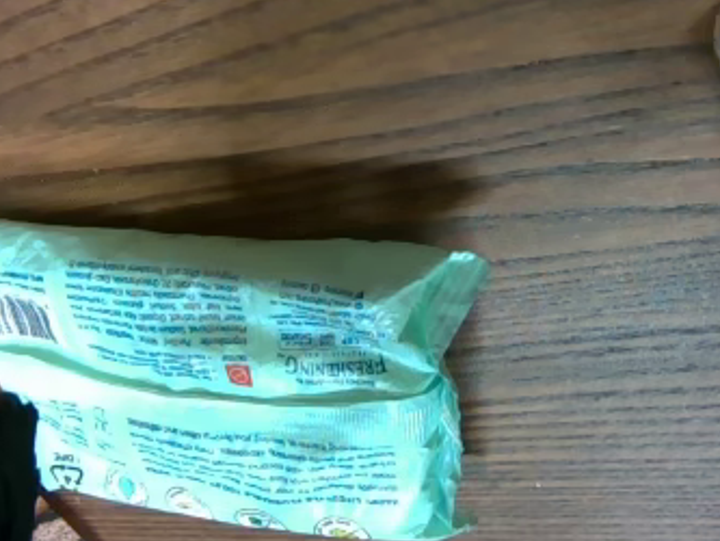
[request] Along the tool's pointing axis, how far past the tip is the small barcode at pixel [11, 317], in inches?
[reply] roughly 2 inches
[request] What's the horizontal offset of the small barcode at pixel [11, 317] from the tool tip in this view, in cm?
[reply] left by 9 centimetres
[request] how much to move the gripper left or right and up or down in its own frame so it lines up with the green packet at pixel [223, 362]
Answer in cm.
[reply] left by 4 centimetres / down by 2 centimetres
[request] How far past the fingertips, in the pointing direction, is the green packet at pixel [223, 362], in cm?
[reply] roughly 4 centimetres
